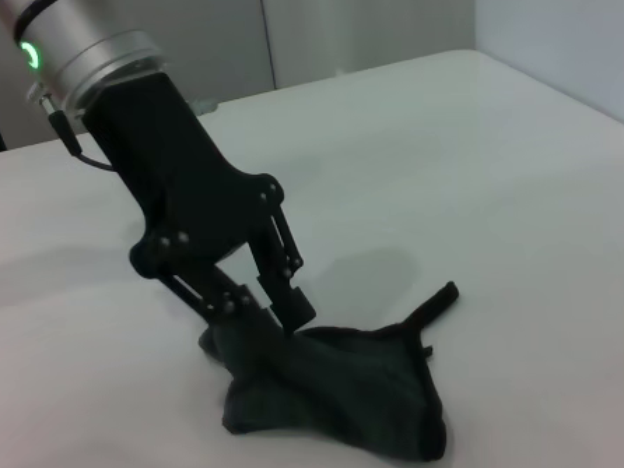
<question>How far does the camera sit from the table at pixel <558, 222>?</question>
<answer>roughly 56.1 cm</answer>
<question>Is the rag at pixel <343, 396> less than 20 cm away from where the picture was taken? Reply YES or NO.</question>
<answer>NO</answer>
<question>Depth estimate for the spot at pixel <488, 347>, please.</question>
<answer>roughly 46.0 cm</answer>
